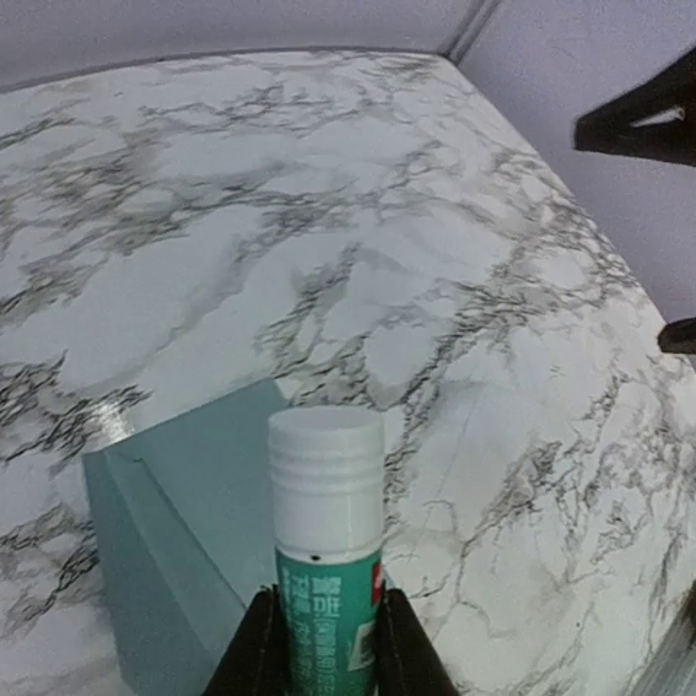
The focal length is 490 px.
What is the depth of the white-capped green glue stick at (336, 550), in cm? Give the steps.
Physical size ≈ 1.7 cm
Edge pixels: (277, 550), (380, 550)
Apparent size = 380 - 277 = 103 px
Depth = focal length × physical size / apparent size = 490 × 1.7 / 103 = 8.1 cm
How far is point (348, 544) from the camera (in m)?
0.075
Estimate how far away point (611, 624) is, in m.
0.301
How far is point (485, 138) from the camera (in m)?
0.530
